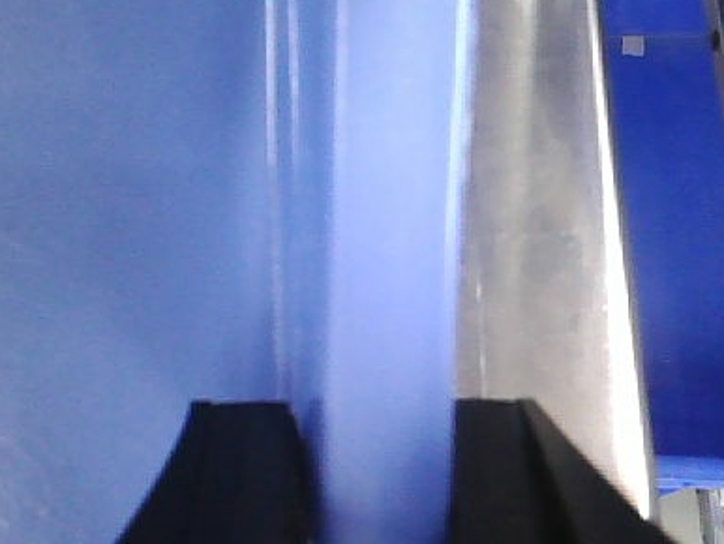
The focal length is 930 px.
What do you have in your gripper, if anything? There is a long, pale blue-violet object between my fingers, and I seem to be holding it, though it's too blurry to say what it is.
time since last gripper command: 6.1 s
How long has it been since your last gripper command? It has been 6.1 seconds since my last gripper command.
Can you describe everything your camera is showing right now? A blurry, pale blue-violet upright object fills the middle of my view, between two dark gripper fingers at the bottom. To the left is a broad blue surface, and to the right is a shiny silvery-grey strip with a deeper blue area beyond it. A small pale square mark shows on the blue near the top right.
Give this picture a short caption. Blurry pale blue object between dark gripper fingers
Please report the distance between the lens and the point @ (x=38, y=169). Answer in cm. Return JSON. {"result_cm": 21.0}
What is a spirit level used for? Checking whether a surface is level or plumb
